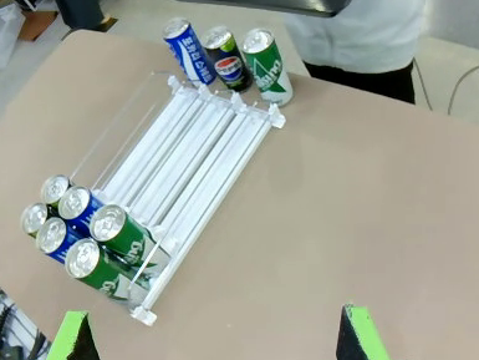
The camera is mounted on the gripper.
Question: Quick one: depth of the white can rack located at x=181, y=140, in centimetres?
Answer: Its depth is about 76.8 centimetres.

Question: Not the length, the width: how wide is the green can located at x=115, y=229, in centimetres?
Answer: Around 4.8 centimetres across.

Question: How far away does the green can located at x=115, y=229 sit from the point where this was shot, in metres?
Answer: 0.541 metres from the camera.

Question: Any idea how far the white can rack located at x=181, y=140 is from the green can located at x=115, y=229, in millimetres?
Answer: Close to 266 millimetres.

